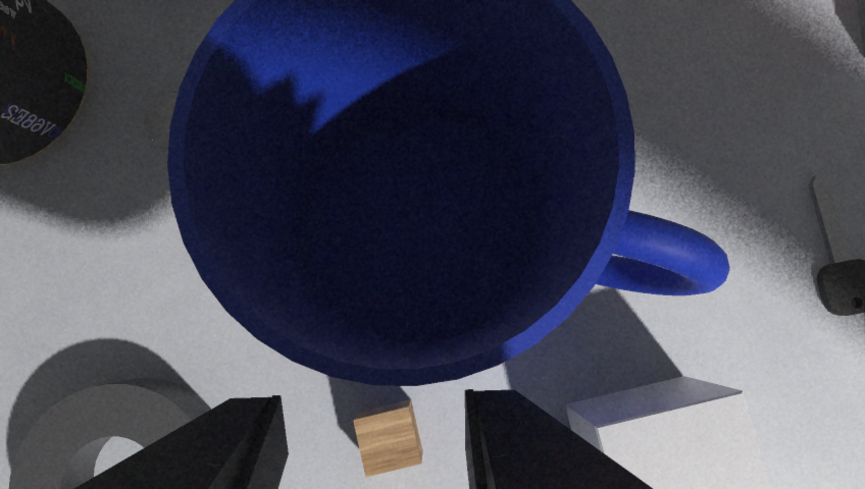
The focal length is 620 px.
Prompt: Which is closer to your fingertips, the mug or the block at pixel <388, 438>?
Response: The block.

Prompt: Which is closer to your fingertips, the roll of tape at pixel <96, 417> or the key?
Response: The roll of tape.

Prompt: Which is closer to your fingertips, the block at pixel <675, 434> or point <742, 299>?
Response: The block at pixel <675, 434>.

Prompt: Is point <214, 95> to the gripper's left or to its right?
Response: Left.

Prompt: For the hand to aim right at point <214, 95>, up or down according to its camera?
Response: Up.

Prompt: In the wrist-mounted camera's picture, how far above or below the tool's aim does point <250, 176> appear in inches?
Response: 1.1 inches up.

